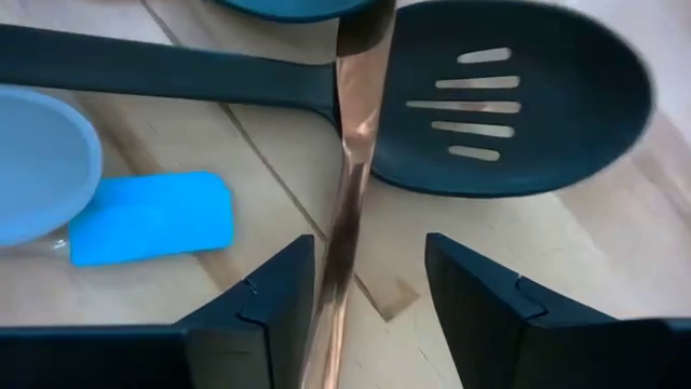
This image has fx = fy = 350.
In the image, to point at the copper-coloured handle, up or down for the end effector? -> up
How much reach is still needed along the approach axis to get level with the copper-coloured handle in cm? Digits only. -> 3.0
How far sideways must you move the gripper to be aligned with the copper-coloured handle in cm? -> 0.8 left
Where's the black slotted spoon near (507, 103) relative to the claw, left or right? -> right
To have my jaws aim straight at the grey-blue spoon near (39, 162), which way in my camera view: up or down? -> up
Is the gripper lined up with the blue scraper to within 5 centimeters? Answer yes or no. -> no
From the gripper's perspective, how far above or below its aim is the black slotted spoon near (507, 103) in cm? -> 4.1 up
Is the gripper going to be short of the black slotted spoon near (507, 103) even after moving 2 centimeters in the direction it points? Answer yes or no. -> yes
